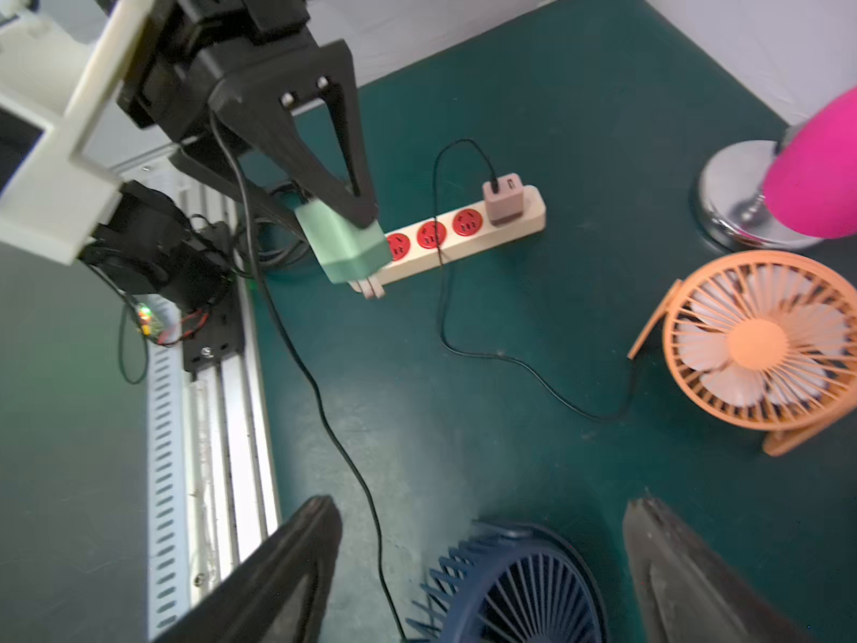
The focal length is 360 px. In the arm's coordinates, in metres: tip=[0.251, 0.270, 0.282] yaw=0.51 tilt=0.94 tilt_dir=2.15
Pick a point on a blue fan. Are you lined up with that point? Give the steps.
Blue fan: at (511, 590)
Going straight down, the gripper lands at: (505, 515)
Gap right in the picture ≈ 0.004 m
Gap up in the picture ≈ -0.040 m
Picture right, in the arm's axes = (cos(yaw), sin(yaw)) = (cos(0.51), sin(0.51)) = (0.873, 0.488)
Picture up, in the arm's axes = (-sin(yaw), cos(yaw)) = (-0.488, 0.873)
Move = gap right × picture right + gap up × picture up = 0.004 × (0.873, 0.488) + (-0.040) × (-0.488, 0.873) = (0.023, -0.033) m
New position = tip + move = (0.251, 0.270) + (0.023, -0.033) = (0.274, 0.237) m
Length of the move = √(0.023² + (-0.033)²) = 0.040 m
Lined up (within 0.02 m)? 0.040 ≥ 0.02, so no
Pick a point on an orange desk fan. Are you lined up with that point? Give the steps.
Orange desk fan: at (767, 339)
Going straight down, the gripper lands at: (505, 515)
Gap right in the picture ≈ 0.209 m
Gap up in the picture ≈ 0.115 m
Picture right, in the arm's axes = (cos(yaw), sin(yaw)) = (cos(0.51), sin(0.51)) = (0.873, 0.488)
Picture up, in the arm's axes = (-sin(yaw), cos(yaw)) = (-0.488, 0.873)
Move = gap right × picture right + gap up × picture up = 0.209 × (0.873, 0.488) + 0.115 × (-0.488, 0.873) = (0.126, 0.202) m
New position = tip + move = (0.251, 0.270) + (0.126, 0.202) = (0.377, 0.472) m
Length of the move = √(0.126² + 0.202²) = 0.238 m
Lined up (within 0.02 m)? 0.238 ≥ 0.02, so no
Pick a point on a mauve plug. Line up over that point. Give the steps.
Mauve plug: at (502, 203)
Going straight down, the gripper lands at: (505, 515)
Gap right in the picture ≈ 0.008 m
Gap up in the picture ≈ 0.283 m
Picture right, in the arm's axes = (cos(yaw), sin(yaw)) = (cos(0.51), sin(0.51)) = (0.873, 0.488)
Picture up, in the arm's axes = (-sin(yaw), cos(yaw)) = (-0.488, 0.873)
Move = gap right × picture right + gap up × picture up = 0.008 × (0.873, 0.488) + 0.283 × (-0.488, 0.873) = (-0.131, 0.251) m
New position = tip + move = (0.251, 0.270) + (-0.131, 0.251) = (0.120, 0.521) m
Length of the move = √((-0.131)² + 0.251²) = 0.283 m
Lined up already (within 0.02 m)? 0.283 ≥ 0.02, so no
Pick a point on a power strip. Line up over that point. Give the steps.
Power strip: at (533, 211)
Going straight down, the gripper lands at: (505, 515)
Gap right in the picture ≈ 0.044 m
Gap up in the picture ≈ 0.301 m
Picture right, in the arm's axes = (cos(yaw), sin(yaw)) = (cos(0.51), sin(0.51)) = (0.873, 0.488)
Picture up, in the arm's axes = (-sin(yaw), cos(yaw)) = (-0.488, 0.873)
Move = gap right × picture right + gap up × picture up = 0.044 × (0.873, 0.488) + 0.301 × (-0.488, 0.873) = (-0.108, 0.284) m
New position = tip + move = (0.251, 0.270) + (-0.108, 0.284) = (0.143, 0.554) m
Length of the move = √((-0.108)² + 0.284²) = 0.304 m
Lined up already (within 0.02 m)? 0.304 ≥ 0.02, so no
